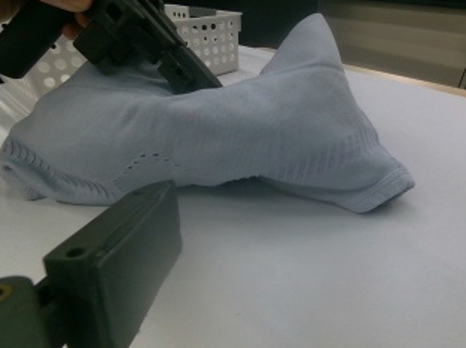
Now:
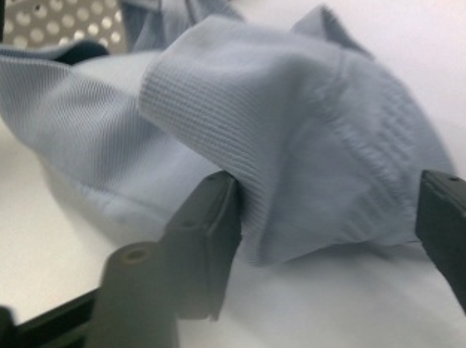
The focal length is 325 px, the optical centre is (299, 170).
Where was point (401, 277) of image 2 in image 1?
[388, 260]
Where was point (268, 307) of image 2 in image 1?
[284, 278]
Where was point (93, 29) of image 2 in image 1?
hidden
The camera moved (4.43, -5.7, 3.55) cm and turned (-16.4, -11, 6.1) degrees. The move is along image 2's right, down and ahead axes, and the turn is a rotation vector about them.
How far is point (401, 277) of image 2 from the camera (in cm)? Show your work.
Same point in image 1: (388, 260)
Lens distortion: small
Without the rotation = (388, 260) rotated by (16.4, 11, -6.1) degrees = (460, 154)
Parallax in y = 154 − 277 = -123 px
Pixels from centre = 154 − 170 = -16 px
Depth = (focal length × move down − pixels from centre × move ahead) ÷ parallax = (325 × (-5.7) − (-16) × 3.55) ÷ (-123) = (-1852.5 − (-56.8)) ÷ (-123) = -1795.7 ÷ (-123) = 14.6 cm
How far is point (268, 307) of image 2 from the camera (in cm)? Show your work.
Same point in image 1: (284, 278)
Lens distortion: small
Without the rotation = (284, 278) rotated by (16.4, 11, -6.1) degrees = (353, 179)
Parallax in y = 179 − 307 = -128 px
Pixels from centre = 179 − 170 = 9 px
Depth = (focal length × move down − pixels from centre × move ahead) ÷ parallax = (325 × (-5.7) − 9 × 3.55) ÷ (-128) = (-1852.5 − 31.95) ÷ (-128) = -1884.45 ÷ (-128) = 14.7 cm
